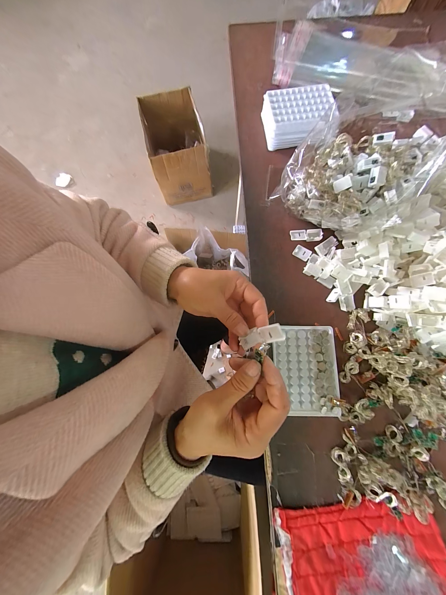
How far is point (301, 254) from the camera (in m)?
0.363
